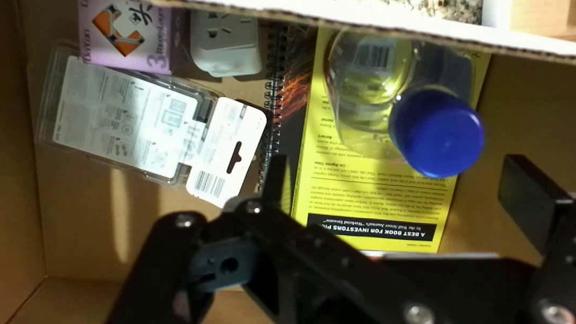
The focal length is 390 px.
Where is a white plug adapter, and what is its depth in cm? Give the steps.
Pixel: (226, 49)
Edges: (190, 43), (258, 43)
Apparent size = 258 − 190 = 68 px
Actual size ≈ 4.9 cm
Depth = focal length × actual size / apparent size = 390 × 4.9 / 68 = 28.1 cm
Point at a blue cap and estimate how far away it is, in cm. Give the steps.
Pixel: (436, 128)
Edges: (402, 98), (470, 165)
Apparent size = √((470 − 402)² + (165 − 98)²) = 95 px
Actual size ≈ 3.5 cm
Depth = focal length × actual size / apparent size = 390 × 3.5 / 95 = 14.4 cm
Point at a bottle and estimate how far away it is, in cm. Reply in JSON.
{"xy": [399, 80], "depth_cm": 17.5}
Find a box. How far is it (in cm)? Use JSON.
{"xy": [571, 97], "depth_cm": 22.2}
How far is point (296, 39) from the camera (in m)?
0.329
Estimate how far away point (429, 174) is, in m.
0.143
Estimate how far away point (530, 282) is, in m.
0.080
